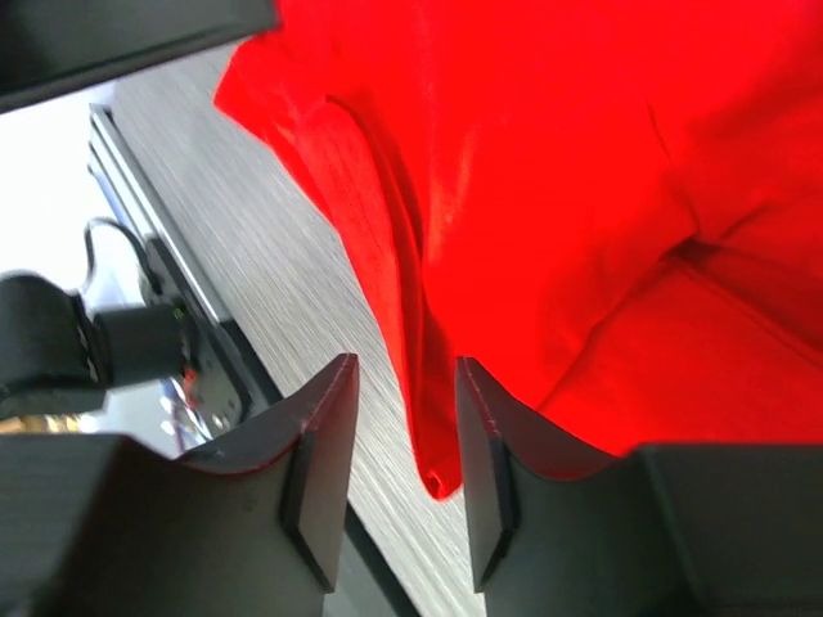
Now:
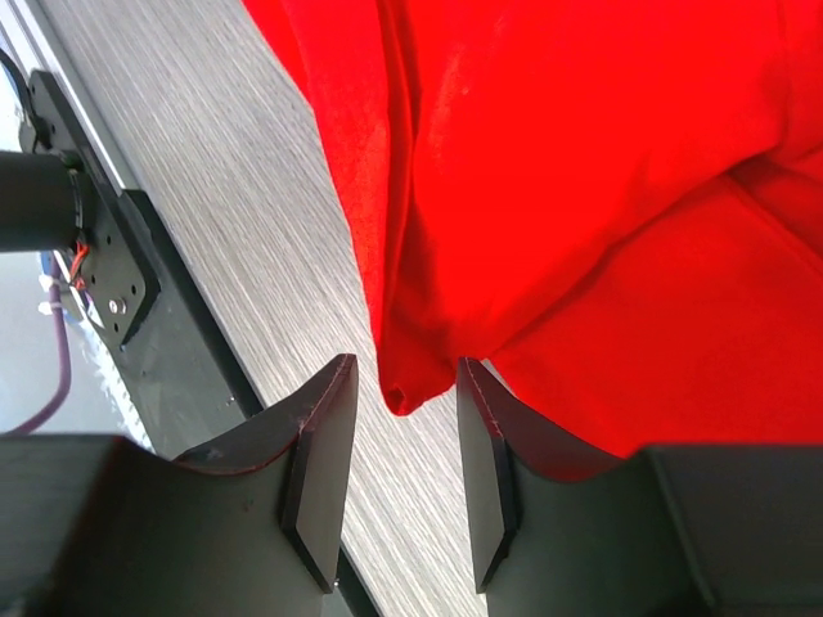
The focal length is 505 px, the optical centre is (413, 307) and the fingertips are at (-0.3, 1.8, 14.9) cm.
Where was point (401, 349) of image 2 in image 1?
[435, 437]
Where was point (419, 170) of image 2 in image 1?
[427, 280]
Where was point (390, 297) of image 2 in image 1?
[418, 385]
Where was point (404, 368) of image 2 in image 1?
[438, 457]
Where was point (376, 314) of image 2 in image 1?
[407, 398]
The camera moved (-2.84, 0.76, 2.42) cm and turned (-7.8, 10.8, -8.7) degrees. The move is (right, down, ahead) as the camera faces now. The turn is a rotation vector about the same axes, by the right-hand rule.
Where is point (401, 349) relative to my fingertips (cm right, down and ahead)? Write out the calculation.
In image 1: (435, 437)
Lens distortion: small
With the camera's turn undone = (435, 437) rotated by (7.8, -10.8, 8.7) degrees = (326, 362)
Disparity in x = 326 - 401 = -75 px
Pixels from centre = 326 - 413 = -87 px
Depth = (focal length × move right - pixels from centre × move ahead) / disparity = (505 × (-2.84) - (-87) × 2.42) / (-75) = (-1434.2 - (-210.54)) / (-75) = -1223.66 / (-75) = 16.3 cm
Right of the camera = (x - centre x) × depth / focal length = (401 - 413) × 16.3 / 505 = -0.4 cm
Down from the camera = (y - centre y) × depth / focal length = (349 - 307) × 16.3 / 505 = 1.4 cm
From the fingertips = (right, down, depth) - fingertips = (-0.4, 1.4, 16.3) - (-0.3, 1.8, 14.9) = (-0.1, -0.4, 1.4) cm
Is that point where the fingertips would close? maybe
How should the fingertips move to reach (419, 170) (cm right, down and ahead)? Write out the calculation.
In image 1: (427, 280)
Lens distortion: small
With the camera's turn undone = (427, 280) rotated by (7.8, -10.8, 8.7) degrees = (340, 205)
Disparity in x = 340 - 419 = -79 px
Pixels from centre = 340 - 413 = -73 px
Depth = (focal length × move right - pixels from centre × move ahead) / disparity = (505 × (-2.84) - (-73) × 2.42) / (-79) = (-1434.2 - (-176.66)) / (-79) = -1257.54 / (-79) = 15.9 cm
Right of the camera = (x - centre x) × depth / focal length = (419 - 413) × 15.9 / 505 = 0.2 cm
Down from the camera = (y - centre y) × depth / focal length = (170 - 307) × 15.9 / 505 = -4.3 cm
From the fingertips = (right, down, depth) - fingertips = (0.2, -4.3, 15.9) - (-0.3, 1.8, 14.9) = (0.5, -6.1, 1.0) cm
Is that point where the fingertips would close? no
